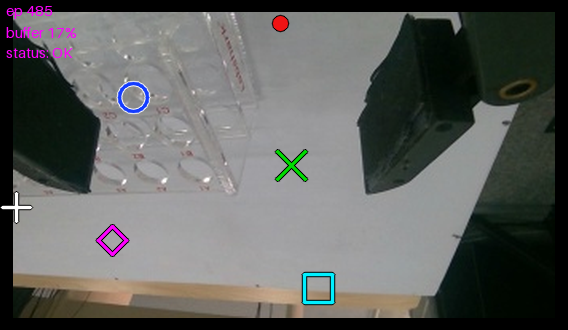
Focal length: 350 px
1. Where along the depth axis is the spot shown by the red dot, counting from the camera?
17.7 centimetres
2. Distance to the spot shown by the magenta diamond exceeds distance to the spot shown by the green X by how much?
11.9 centimetres
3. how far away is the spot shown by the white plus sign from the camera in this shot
34.2 centimetres
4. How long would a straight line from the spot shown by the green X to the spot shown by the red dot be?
10.5 centimetres
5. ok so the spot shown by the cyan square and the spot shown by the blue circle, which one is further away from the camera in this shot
The spot shown by the cyan square
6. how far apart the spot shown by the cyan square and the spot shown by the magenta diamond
24.1 centimetres
